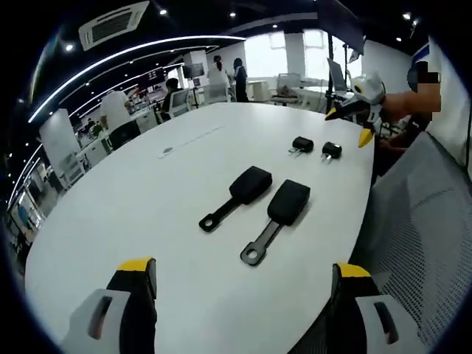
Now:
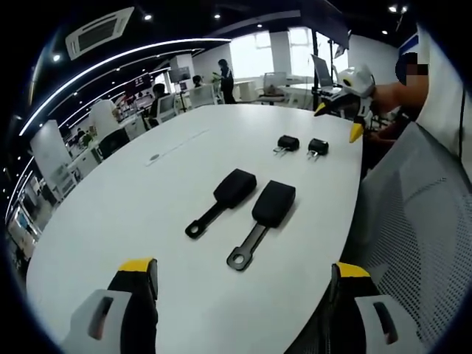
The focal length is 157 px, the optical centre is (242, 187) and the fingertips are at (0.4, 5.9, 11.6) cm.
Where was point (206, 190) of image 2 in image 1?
[219, 187]
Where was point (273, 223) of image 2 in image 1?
[287, 221]
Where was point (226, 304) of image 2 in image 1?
[237, 298]
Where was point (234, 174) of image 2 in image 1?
[251, 171]
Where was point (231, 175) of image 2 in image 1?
[247, 172]
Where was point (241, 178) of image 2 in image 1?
[257, 176]
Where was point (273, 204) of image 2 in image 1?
[288, 202]
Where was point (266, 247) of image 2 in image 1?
[279, 244]
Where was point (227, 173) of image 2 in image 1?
[243, 170]
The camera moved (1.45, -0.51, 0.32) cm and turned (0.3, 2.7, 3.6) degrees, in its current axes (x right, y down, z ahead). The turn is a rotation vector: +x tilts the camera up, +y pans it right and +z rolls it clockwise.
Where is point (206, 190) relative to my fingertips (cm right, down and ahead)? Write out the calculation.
Match in image 1: (219, 187)
Lens distortion: small
With the camera's turn undone = (219, 187) rotated by (-0.3, -2.7, -3.6) degrees = (211, 190)
Parallax in x = 211 − 206 = 5 px, too small to triangulate
Estimated depth ≈ 31.7 cm
Right of the camera = (x − centre x) × depth / focal length = (206 − 242) × 31.7 / 157 = -7.3 cm
Down from the camera = (y − centre y) × depth / focal length = (190 − 187) × 31.7 / 157 = 0.6 cm
From the fingertips = (right, down, depth) − fingertips = (-7.3, 0.6, 31.7) − (0.4, 5.9, 11.6) = (-7.7, -5.3, 20.1) cm
Is that point where the fingertips would close? no
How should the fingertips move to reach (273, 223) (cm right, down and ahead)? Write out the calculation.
Match in image 1: (287, 221)
Lens distortion: small
With the camera's turn undone = (287, 221) rotated by (-0.3, -2.7, -3.6) degrees = (281, 219)
Parallax in x = 281 − 273 = 8 px, too small to triangulate
Estimated depth ≈ 22.3 cm
Right of the camera ≈ 4.6 cm
Down from the camera ≈ 5.2 cm
From the fingertips = (right, down, depth) − fingertips = (4.6, 5.2, 22.3) − (0.4, 5.9, 11.6) = (4.2, -0.7, 10.7) cm
Is that point where the fingertips would close? no
